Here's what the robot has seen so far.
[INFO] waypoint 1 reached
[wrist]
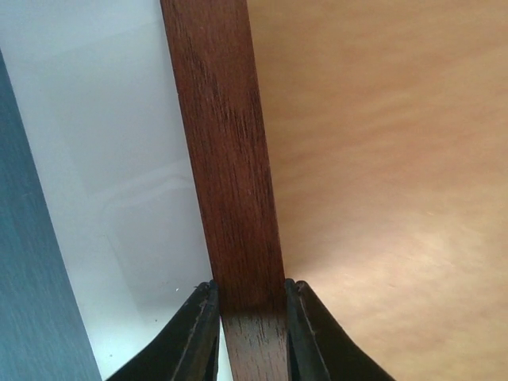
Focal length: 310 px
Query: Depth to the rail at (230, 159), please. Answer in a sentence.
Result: The camera is 8.4 centimeters from the rail at (230, 159).
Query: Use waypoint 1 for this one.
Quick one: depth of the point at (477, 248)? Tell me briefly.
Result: Roughly 10.3 centimeters.
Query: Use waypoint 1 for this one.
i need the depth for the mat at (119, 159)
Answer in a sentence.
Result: The camera is 9.4 centimeters from the mat at (119, 159).
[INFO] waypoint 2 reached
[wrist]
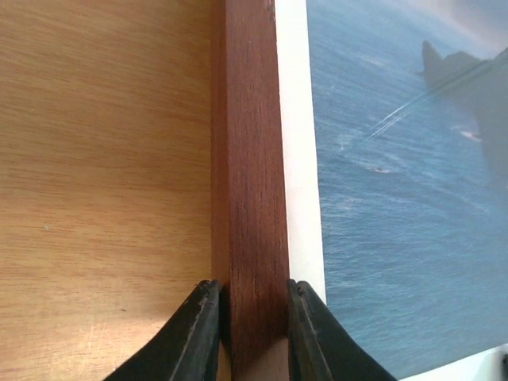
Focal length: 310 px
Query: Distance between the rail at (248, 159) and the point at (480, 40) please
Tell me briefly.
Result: Roughly 31.4 centimeters in a straight line.
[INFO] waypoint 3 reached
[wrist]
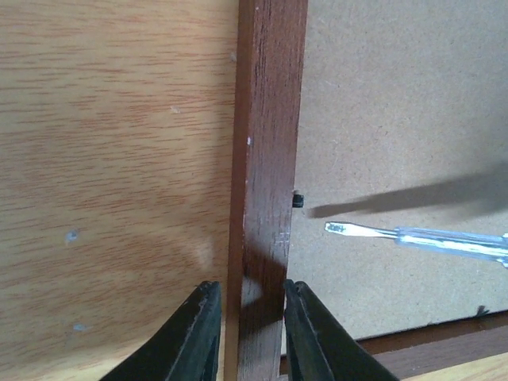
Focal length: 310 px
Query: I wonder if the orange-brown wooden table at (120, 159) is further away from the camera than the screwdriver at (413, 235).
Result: no
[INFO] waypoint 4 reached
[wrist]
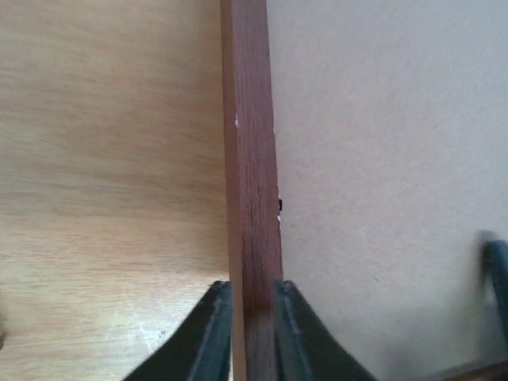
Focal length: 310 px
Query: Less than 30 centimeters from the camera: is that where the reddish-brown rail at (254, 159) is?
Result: yes
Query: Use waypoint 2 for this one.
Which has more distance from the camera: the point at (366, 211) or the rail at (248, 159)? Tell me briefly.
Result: Farther: the point at (366, 211)
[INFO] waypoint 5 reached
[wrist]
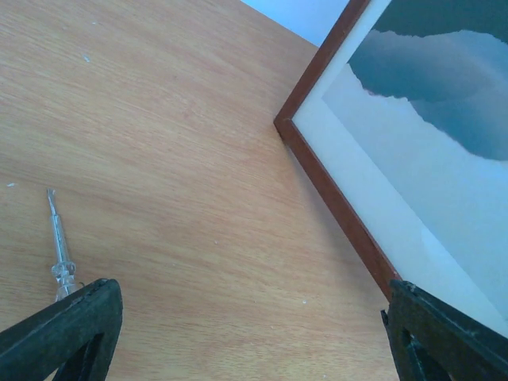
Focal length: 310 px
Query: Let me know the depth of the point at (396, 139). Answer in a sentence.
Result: That's 27.6 centimeters.
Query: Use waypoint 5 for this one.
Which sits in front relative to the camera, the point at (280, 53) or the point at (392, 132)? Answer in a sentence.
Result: That would be the point at (392, 132).
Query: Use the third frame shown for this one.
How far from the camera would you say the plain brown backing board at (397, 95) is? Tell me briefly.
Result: Somewhere near 10.7 centimeters.
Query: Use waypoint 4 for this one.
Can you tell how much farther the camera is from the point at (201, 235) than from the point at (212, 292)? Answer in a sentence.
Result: The point at (201, 235) sits 10.4 centimeters further back.
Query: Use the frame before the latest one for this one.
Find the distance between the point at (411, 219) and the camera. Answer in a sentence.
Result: The depth is 21.4 centimeters.
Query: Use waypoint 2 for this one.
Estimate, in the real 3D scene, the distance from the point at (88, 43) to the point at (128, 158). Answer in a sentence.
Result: It comes to 6.2 centimeters.
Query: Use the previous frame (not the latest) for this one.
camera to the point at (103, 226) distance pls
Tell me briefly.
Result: Roughly 17.1 centimeters.
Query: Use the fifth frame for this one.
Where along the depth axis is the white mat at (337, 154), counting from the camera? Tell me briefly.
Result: Close to 32.7 centimeters.
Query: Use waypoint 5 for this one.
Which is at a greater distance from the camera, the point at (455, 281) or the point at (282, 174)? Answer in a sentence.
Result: The point at (282, 174) is deeper.
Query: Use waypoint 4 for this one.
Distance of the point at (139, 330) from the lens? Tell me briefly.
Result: Depth: 17.6 centimeters.
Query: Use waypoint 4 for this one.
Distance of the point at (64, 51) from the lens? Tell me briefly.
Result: Around 16.5 centimeters.
